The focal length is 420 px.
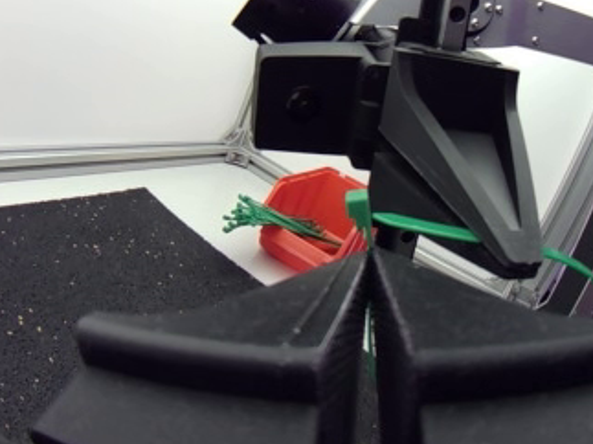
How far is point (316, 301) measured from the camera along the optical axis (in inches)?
2.63

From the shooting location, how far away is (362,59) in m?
0.17

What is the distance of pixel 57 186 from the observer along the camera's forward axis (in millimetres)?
584

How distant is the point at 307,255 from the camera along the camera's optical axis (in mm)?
600

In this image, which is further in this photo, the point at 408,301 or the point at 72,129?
the point at 72,129

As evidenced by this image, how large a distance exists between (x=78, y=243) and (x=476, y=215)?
0.50 metres

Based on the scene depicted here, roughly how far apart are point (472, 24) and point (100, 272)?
451 millimetres

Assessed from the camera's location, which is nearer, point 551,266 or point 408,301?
point 408,301

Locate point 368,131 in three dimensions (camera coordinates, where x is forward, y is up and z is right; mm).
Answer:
(165, 37, 29)

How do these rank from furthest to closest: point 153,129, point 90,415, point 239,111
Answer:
point 239,111 → point 153,129 → point 90,415

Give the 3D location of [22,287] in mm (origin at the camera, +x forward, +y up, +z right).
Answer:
(369, -81, -290)

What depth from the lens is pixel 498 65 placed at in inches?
5.16

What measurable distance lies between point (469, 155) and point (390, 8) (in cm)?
11.7

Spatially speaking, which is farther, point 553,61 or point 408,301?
point 553,61

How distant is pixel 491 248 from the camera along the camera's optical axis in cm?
9.3

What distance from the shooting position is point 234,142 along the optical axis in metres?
0.98

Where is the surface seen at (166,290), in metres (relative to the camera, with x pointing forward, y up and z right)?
(0.480, -0.085, -0.157)

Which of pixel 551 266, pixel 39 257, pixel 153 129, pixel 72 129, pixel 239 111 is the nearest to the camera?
pixel 39 257

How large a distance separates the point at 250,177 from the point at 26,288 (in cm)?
63.9

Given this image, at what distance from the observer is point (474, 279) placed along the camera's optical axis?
792 millimetres

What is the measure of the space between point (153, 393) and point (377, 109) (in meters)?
0.14

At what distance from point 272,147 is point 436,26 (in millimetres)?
86

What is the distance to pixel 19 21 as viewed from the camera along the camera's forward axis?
0.44 meters
